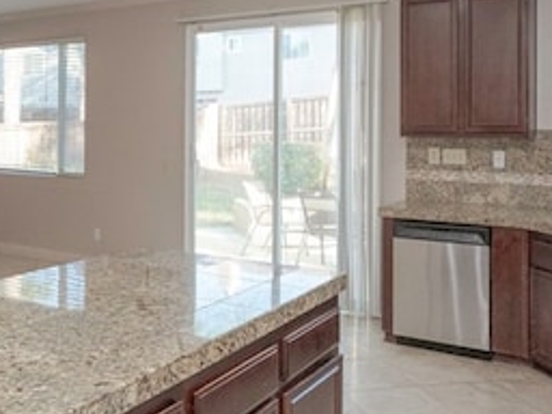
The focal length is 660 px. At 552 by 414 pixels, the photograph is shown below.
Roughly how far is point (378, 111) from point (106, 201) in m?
2.92

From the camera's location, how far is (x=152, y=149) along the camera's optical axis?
20.1ft

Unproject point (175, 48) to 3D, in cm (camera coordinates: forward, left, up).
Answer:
(588, 93, 145)

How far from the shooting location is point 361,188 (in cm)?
515

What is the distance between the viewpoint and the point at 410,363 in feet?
14.1

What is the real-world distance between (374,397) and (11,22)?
5492mm

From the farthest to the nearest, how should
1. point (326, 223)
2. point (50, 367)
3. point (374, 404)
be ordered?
point (326, 223)
point (374, 404)
point (50, 367)

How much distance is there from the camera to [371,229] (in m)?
5.18

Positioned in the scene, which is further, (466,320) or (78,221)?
(78,221)

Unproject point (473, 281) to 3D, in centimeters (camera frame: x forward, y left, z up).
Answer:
(428, -117, -43)

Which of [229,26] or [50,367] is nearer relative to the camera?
[50,367]

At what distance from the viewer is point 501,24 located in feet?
14.1

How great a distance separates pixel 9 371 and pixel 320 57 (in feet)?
13.9

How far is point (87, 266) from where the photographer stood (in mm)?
2448

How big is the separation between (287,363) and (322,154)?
3336 mm

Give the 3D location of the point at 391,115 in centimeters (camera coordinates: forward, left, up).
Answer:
(503, -83, 70)

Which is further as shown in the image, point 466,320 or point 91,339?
point 466,320

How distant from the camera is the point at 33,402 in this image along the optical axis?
1.25 m

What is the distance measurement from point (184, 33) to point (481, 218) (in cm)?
307

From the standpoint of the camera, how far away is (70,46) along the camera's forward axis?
21.4ft

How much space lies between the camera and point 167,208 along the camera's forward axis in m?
6.11

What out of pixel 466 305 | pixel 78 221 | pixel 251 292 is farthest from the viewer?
pixel 78 221

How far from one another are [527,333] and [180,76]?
135 inches
